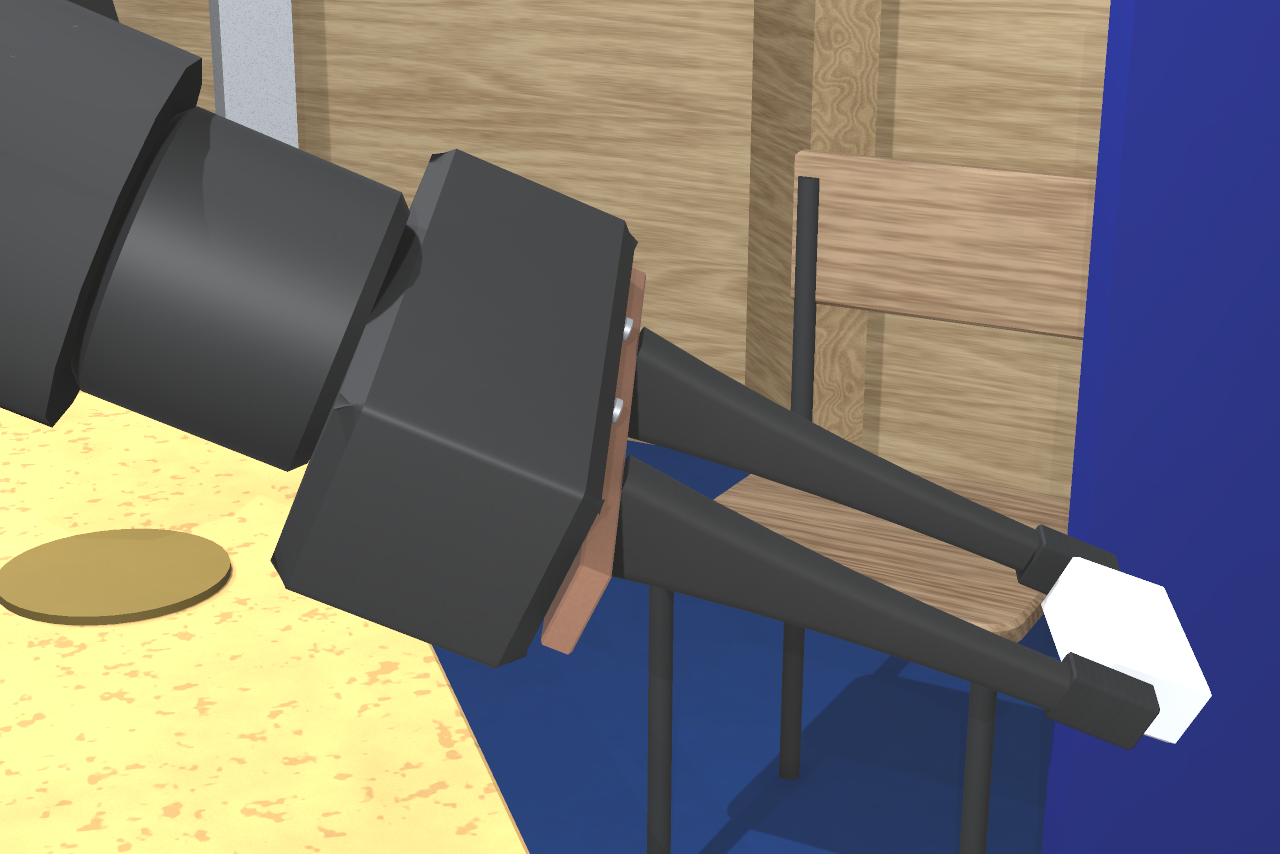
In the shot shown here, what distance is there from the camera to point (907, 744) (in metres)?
2.706

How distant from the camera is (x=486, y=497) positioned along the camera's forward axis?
0.331 meters

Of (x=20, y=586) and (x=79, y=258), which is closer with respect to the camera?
(x=79, y=258)

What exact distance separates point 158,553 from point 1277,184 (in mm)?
1385

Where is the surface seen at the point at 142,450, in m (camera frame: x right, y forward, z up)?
(-0.259, 1.007, -0.012)

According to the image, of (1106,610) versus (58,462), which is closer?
(1106,610)

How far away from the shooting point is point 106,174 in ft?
1.107

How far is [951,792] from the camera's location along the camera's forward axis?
2.577 metres

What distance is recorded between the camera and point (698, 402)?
0.410 m

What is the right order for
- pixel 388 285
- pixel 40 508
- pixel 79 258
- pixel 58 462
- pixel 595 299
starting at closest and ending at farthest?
pixel 79 258 < pixel 388 285 < pixel 595 299 < pixel 40 508 < pixel 58 462

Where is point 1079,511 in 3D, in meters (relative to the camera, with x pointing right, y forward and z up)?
(0.454, 1.994, -0.087)

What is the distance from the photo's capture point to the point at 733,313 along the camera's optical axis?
3760 mm

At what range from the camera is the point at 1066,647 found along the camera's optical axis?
1.341 ft

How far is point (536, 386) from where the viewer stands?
0.352m

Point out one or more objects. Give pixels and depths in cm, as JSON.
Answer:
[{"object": "coaster", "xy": [113, 576], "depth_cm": 83.6}]

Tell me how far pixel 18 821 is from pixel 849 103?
9.349 feet

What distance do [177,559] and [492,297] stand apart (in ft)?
1.707

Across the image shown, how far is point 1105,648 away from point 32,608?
0.538m
